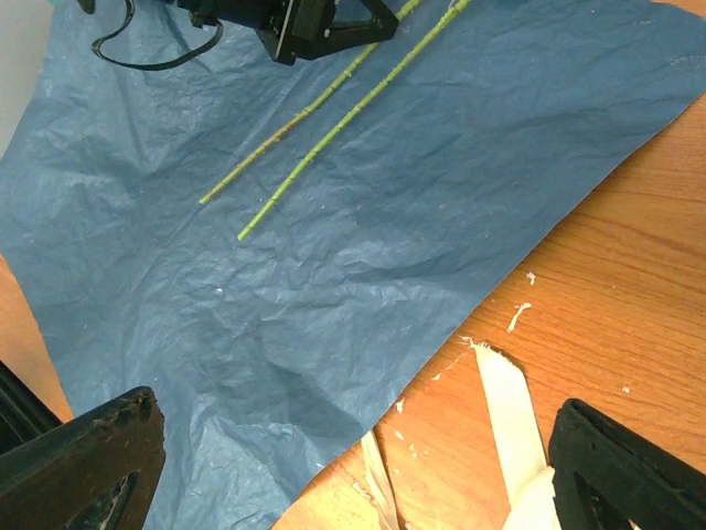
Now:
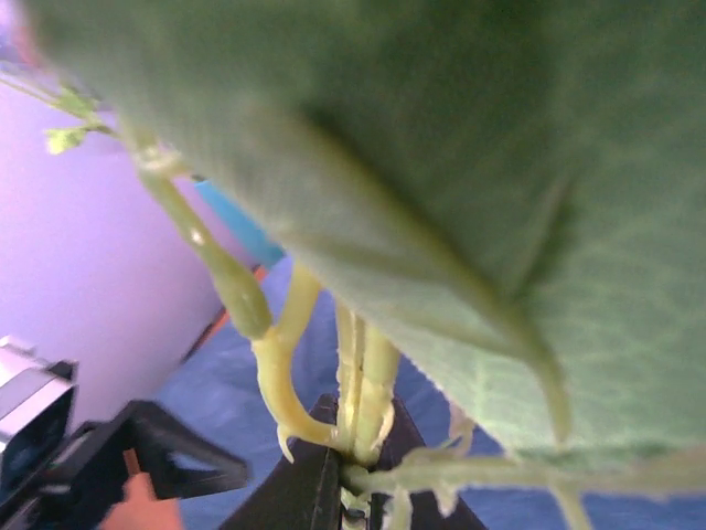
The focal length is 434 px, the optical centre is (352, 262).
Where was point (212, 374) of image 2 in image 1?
[34, 163]
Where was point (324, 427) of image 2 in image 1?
out of view
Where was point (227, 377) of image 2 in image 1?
[52, 162]
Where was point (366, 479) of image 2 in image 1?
out of view
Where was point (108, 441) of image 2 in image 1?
out of view
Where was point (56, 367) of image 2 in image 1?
out of view
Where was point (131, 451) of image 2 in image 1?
out of view
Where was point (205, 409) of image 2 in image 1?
[38, 202]
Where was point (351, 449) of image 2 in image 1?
out of view
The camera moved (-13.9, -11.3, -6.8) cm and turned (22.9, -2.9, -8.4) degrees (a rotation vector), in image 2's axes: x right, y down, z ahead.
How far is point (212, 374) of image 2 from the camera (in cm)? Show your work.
In image 1: (34, 163)
Lens distortion: small
With the camera's turn undone = (34, 163) rotated by (-22.9, 2.9, 8.4) degrees = (79, 297)
Shift in x = 79 − 212 = -133 px
Pixels from centre = 79 − 352 = -273 px
Depth = (focal length × move right − pixels from centre × move ahead) / shift = (434 × (-13.9) − (-273) × (-6.8)) / (-133) = (-6032.6 − 1856.4) / (-133) = -7889 / (-133) = 59.3 cm
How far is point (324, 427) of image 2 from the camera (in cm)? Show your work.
In image 1: out of view, so can't triangulate
Estimated depth ≈ 7.8 cm
